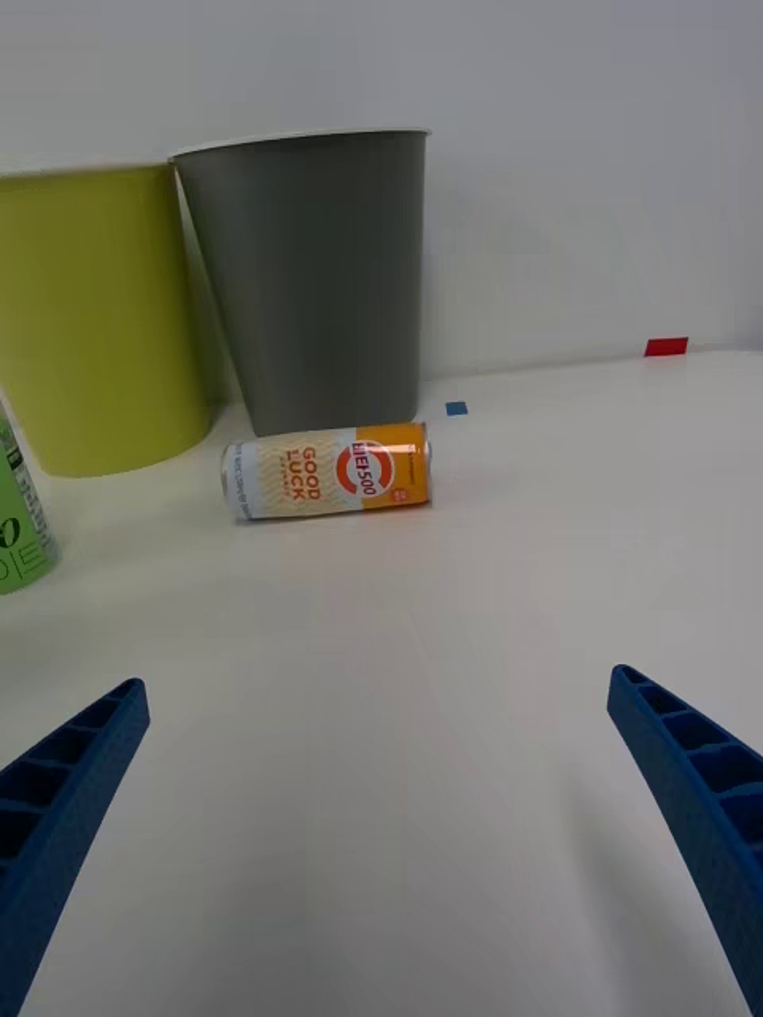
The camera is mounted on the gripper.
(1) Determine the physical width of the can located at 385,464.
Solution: 5.2 cm
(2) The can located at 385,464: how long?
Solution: 13.0 cm
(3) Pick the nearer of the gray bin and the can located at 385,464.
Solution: The can
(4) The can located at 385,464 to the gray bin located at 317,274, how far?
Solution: 17.1 cm
